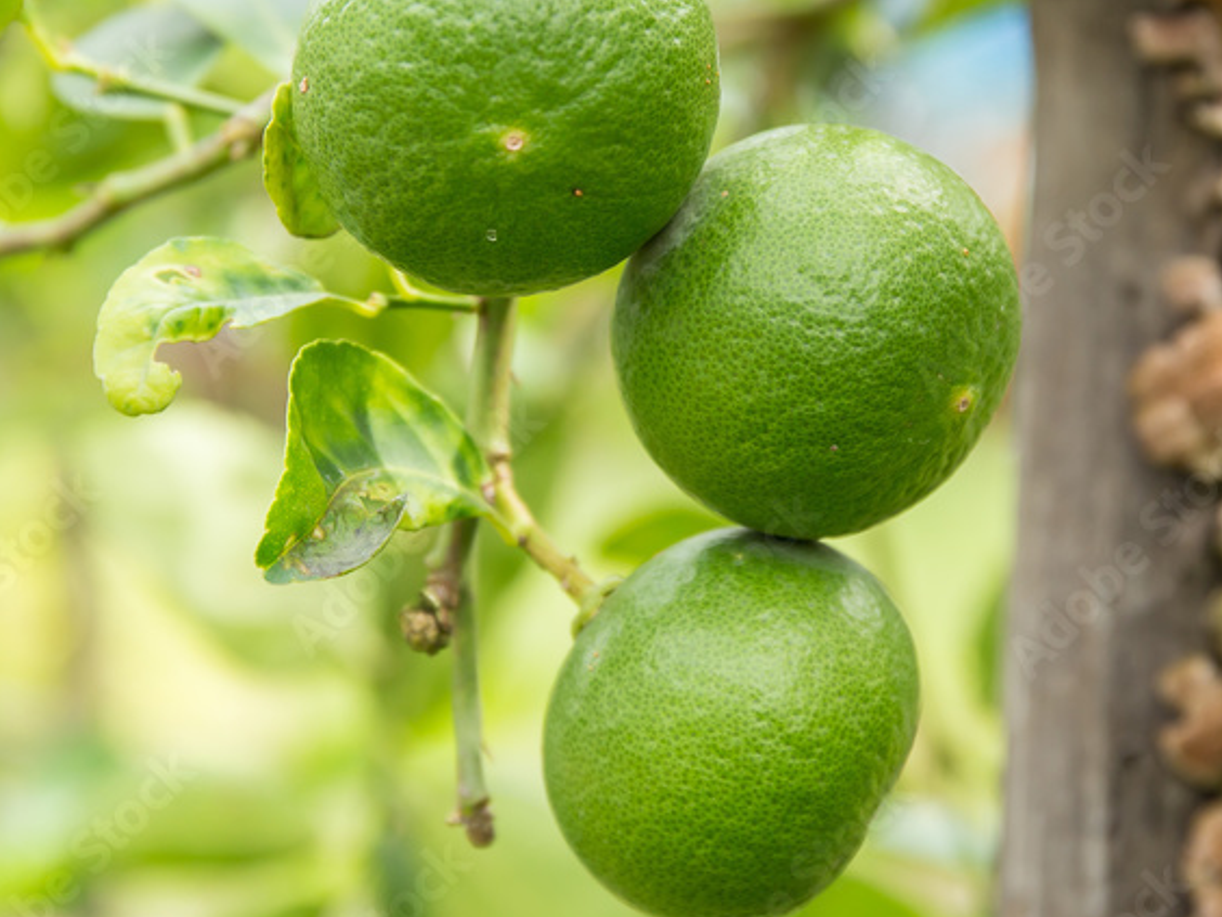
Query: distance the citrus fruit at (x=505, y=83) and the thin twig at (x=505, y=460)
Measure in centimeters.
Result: 4.7 cm.
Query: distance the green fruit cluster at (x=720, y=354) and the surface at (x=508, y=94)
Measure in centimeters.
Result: 4.0 cm.
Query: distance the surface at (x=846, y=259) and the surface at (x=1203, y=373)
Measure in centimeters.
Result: 11.1 cm.
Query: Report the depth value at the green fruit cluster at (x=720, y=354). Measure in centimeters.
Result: 25.9 cm.
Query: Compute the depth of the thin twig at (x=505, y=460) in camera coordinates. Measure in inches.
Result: 10.4 in.
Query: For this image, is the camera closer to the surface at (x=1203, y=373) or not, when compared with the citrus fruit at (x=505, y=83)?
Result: No.
